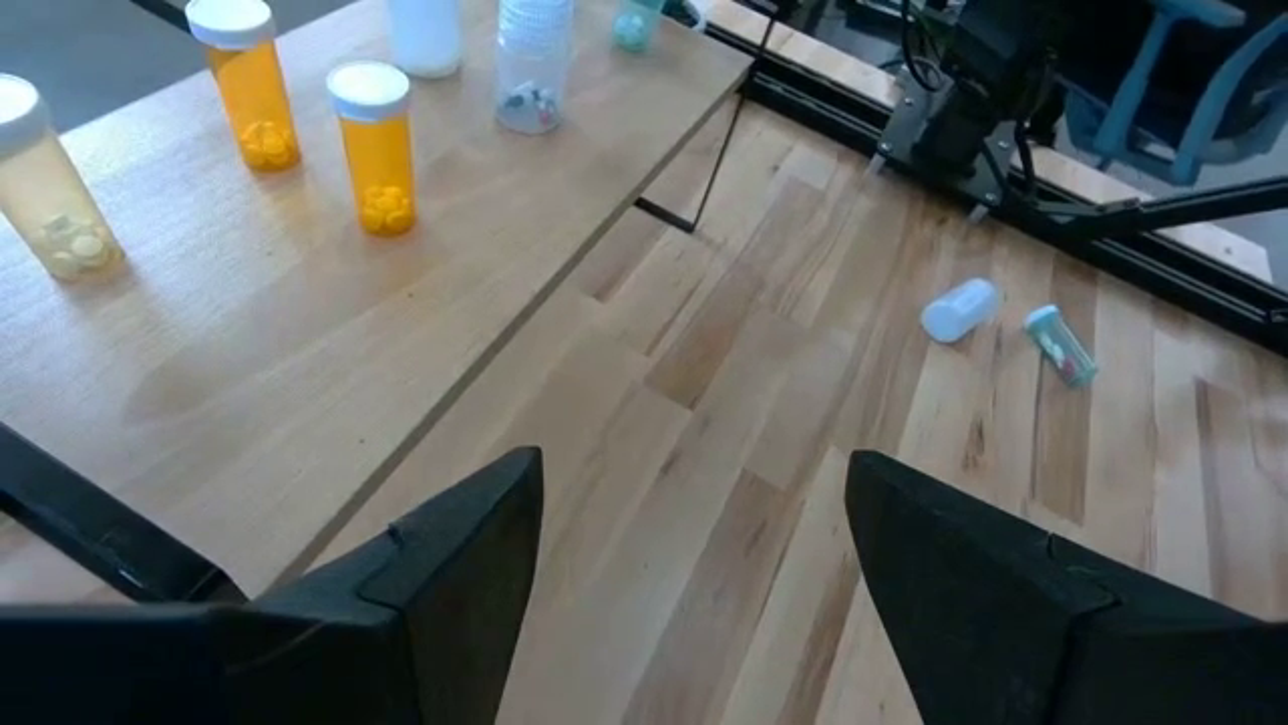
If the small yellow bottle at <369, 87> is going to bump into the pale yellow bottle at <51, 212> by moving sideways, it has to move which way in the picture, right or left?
left
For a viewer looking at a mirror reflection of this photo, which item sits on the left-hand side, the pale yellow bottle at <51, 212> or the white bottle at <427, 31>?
the white bottle
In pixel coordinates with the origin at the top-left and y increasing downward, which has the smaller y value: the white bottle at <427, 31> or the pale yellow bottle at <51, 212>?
the white bottle
